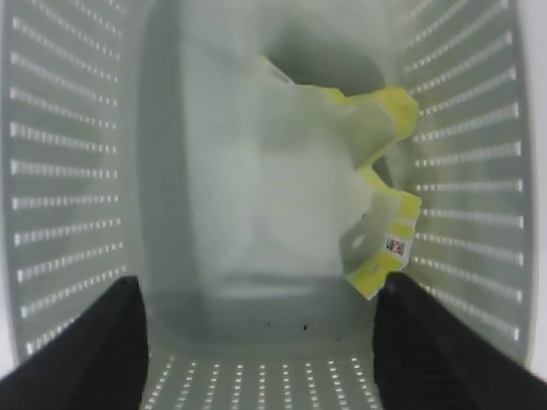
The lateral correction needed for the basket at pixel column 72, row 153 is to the left.
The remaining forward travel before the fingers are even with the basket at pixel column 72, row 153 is 0.10m.
